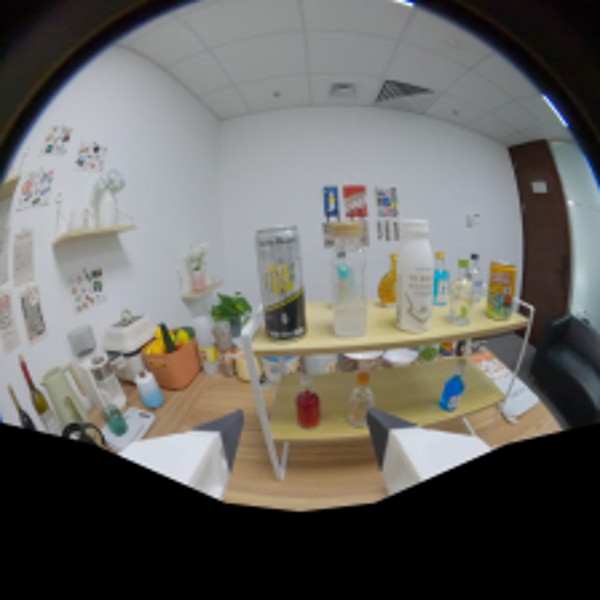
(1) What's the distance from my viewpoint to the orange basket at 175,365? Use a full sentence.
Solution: The estimated depth of the orange basket at 175,365 from the camera is 669 millimeters.
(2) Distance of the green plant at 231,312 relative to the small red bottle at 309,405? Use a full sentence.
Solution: Between the small red bottle at 309,405 and the green plant at 231,312, the distance is 1226 millimeters.
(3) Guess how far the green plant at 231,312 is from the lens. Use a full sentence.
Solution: The camera is separated from the green plant at 231,312 by 1471 millimeters.
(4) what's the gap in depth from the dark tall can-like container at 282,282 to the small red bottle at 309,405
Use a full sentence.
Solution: With the dark tall can-like container at 282,282 set to zero depth, the small red bottle at 309,405 sits at 61 millimeters.
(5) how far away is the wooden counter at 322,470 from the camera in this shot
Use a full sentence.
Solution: Relative to the camera, the wooden counter at 322,470 sits at a depth of 404 millimeters.
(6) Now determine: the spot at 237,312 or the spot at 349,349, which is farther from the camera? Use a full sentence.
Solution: Given the spot at 237,312 and the spot at 349,349, the farther one from the lens is the spot at 237,312.
